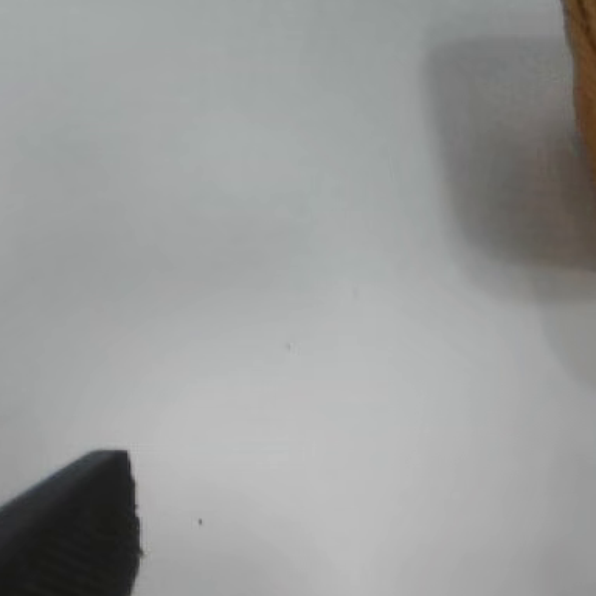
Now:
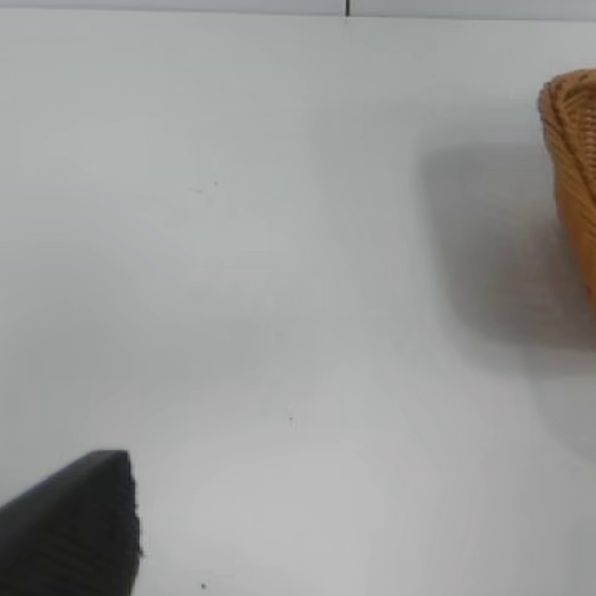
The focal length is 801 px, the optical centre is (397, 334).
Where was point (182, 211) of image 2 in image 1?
[168, 113]
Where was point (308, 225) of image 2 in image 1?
[304, 130]
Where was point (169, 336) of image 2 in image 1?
[157, 253]
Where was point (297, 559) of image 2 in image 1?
[293, 493]
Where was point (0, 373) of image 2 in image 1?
out of view
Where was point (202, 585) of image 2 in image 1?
[199, 521]
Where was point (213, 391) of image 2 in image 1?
[204, 315]
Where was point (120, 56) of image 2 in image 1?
out of view
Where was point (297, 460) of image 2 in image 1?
[293, 389]
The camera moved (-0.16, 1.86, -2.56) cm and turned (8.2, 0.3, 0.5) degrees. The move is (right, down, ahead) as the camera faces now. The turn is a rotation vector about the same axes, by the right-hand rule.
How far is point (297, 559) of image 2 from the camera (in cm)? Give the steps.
In image 1: (293, 493)
Lens distortion: small
Without the rotation = (293, 493) rotated by (-8.2, -0.3, -0.5) degrees = (286, 618)
Shift in y = 618 - 559 = 59 px
Pixels from centre = 618 - 334 = 284 px
Depth = (focal length * move down - pixels from centre * move ahead) / shift = (801 * 1.86 - 284 * (-2.56)) / 59 = (1489.86 - (-727.04)) / 59 = 2216.9 / 59 = 37.6 cm
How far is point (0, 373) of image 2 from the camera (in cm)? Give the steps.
In image 1: out of view, so can't triangulate
Depth ~ 42.6 cm
